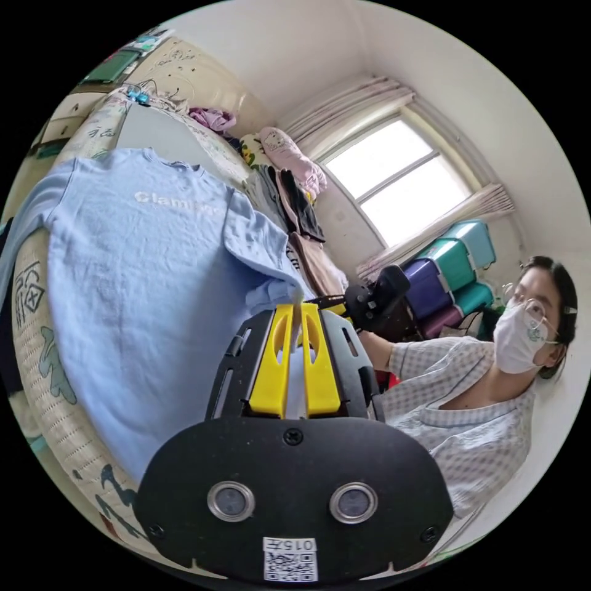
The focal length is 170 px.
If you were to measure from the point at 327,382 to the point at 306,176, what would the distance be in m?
1.428

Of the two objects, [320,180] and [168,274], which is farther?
[320,180]

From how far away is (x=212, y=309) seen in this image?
0.212 meters

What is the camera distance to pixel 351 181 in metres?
1.670

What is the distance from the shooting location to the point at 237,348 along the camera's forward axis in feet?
0.278

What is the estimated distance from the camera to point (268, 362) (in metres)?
0.078

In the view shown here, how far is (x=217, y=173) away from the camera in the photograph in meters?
0.512

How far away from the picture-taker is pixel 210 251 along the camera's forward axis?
27.0 centimetres

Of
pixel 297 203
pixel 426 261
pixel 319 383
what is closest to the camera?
pixel 319 383

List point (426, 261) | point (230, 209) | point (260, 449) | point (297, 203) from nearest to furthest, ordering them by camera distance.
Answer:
1. point (260, 449)
2. point (230, 209)
3. point (297, 203)
4. point (426, 261)

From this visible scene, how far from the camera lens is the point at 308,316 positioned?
111 millimetres

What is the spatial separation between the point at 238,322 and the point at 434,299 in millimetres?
1342

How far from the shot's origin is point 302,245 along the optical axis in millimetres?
623

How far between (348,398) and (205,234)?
1.094 ft

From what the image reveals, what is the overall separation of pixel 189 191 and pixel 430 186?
2313 mm

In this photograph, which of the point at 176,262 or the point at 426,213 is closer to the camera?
the point at 176,262

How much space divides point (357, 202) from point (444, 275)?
3.765ft

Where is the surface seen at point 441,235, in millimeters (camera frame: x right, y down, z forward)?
(1354, -618, 1225)

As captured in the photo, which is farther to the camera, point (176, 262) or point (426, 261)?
point (426, 261)

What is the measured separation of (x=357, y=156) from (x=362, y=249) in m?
1.197

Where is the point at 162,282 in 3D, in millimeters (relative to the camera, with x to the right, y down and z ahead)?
(-162, -22, 168)

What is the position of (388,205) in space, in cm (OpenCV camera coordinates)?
(101.1, -105.5, 159.4)

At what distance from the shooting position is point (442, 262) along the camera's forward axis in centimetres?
97.8
